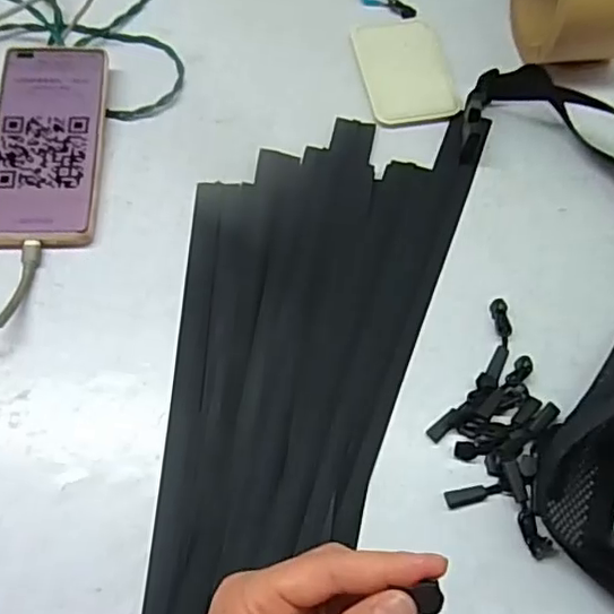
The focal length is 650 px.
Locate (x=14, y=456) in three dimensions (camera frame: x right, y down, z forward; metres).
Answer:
(-0.172, 0.088, 0.377)

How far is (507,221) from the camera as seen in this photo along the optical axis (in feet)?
1.532

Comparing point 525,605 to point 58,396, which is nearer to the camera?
point 525,605

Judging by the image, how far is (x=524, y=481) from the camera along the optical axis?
0.375 m

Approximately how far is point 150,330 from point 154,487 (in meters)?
0.101

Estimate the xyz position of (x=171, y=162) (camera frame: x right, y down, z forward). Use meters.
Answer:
(-0.100, -0.106, 0.481)

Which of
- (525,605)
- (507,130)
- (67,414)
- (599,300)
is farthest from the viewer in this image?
(507,130)

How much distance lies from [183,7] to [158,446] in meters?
0.372

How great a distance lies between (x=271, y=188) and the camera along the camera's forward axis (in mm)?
457

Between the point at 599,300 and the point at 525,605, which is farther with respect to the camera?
the point at 599,300

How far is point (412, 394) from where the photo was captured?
0.405m

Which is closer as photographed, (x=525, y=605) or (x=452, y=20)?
(x=525, y=605)

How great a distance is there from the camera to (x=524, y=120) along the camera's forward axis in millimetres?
507

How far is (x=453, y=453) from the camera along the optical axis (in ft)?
1.269

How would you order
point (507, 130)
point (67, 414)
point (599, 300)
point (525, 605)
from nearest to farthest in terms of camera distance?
point (525, 605) → point (67, 414) → point (599, 300) → point (507, 130)

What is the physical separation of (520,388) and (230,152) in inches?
10.43

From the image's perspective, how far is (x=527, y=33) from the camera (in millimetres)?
525

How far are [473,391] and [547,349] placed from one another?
62mm

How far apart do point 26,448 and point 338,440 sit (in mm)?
185

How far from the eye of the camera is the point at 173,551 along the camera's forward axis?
0.355 meters

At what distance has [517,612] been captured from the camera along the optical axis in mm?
352

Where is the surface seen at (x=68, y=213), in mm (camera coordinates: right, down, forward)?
(-162, -63, 443)
